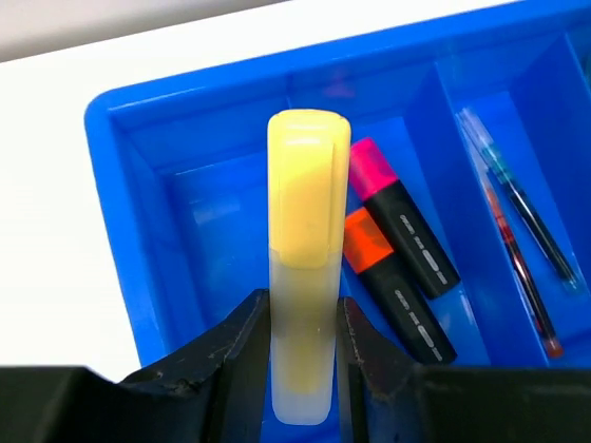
is the gripper right of the blue tray at (114, 138)
Answer: Yes
How far to the side of the end effector does the pink highlighter at (394, 206) lie? Use inches. Digits only. Use signs: + is right.
Answer: 1.9
To get my fingers lined up with the orange highlighter at (394, 286), which way and how far do I move sideways? Use inches. Digits only. Count right as positive.
Answer: 1.9
Along the tool's pointing axis, how far past the tip is the orange highlighter at (394, 286)? Use inches. Digits only.
Answer: 2.3
